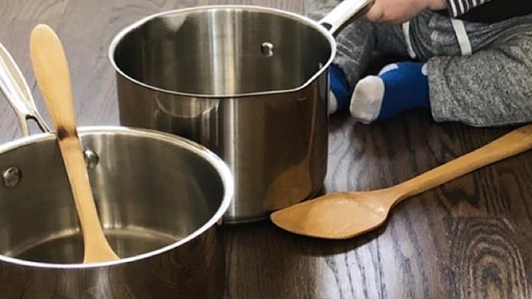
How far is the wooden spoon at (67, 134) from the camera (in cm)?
98.0
